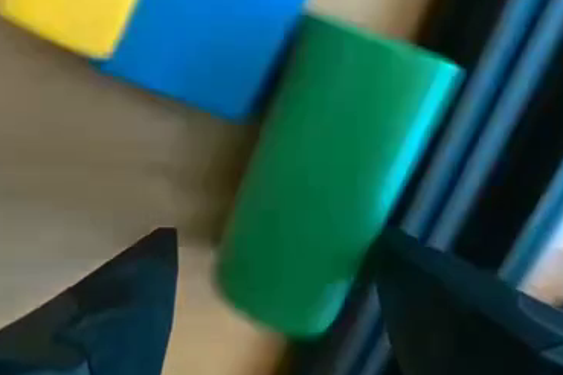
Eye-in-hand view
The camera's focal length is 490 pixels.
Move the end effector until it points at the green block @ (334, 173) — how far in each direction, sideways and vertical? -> 0.9 cm right, 2.2 cm up
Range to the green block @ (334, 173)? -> 9.2 cm
